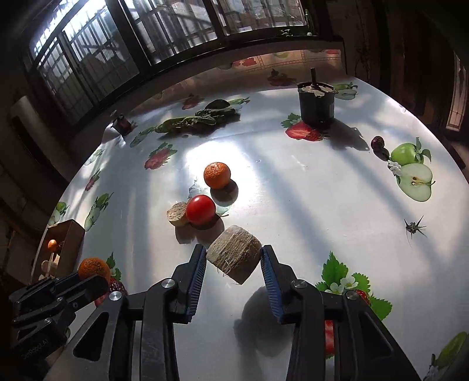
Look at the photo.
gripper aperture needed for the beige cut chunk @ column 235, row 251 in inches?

1.2

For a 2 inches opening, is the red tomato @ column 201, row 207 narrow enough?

Yes

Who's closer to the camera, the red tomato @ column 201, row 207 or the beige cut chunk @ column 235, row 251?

beige cut chunk

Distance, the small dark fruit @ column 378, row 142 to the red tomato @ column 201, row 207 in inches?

9.4

